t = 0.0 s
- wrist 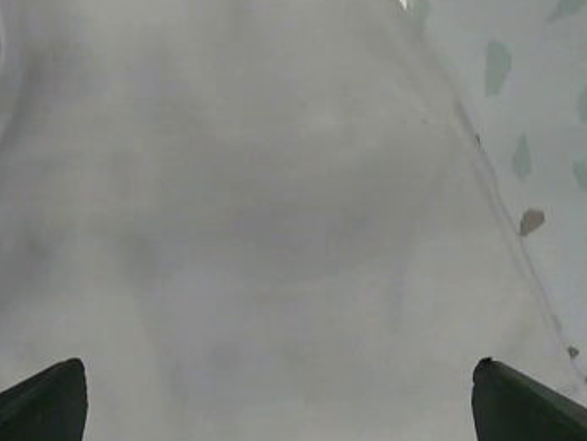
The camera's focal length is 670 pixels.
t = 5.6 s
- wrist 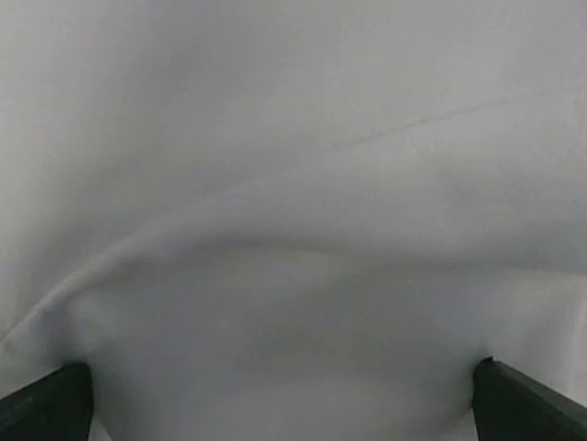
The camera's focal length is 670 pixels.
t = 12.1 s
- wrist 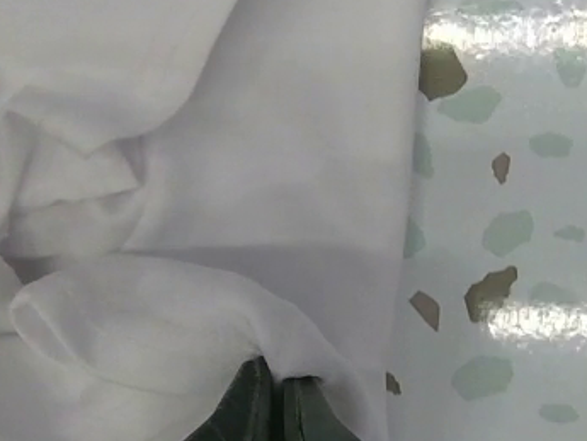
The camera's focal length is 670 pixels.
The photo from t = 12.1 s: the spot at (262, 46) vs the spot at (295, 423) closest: spot at (295, 423)
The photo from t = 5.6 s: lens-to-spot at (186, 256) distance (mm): 131
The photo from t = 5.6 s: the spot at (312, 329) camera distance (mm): 137
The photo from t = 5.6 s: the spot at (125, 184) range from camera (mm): 128
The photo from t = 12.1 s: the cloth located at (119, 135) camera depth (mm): 187
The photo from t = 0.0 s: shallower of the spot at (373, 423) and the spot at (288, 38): spot at (288, 38)
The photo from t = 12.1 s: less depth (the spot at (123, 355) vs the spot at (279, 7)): spot at (123, 355)
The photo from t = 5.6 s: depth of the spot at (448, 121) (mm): 125
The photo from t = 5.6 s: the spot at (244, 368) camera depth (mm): 138
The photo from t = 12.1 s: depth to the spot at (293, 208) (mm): 203
